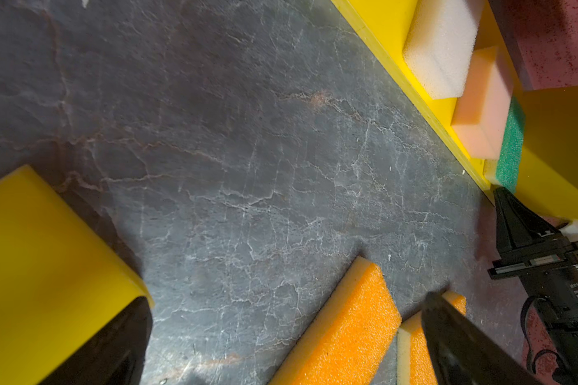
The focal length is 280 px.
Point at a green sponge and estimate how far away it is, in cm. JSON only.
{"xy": [502, 171], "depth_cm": 36.9}
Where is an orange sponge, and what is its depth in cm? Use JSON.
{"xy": [483, 104], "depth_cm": 29.6}
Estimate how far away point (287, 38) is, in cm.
18.8
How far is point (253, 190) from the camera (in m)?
0.175
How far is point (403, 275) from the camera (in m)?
0.285
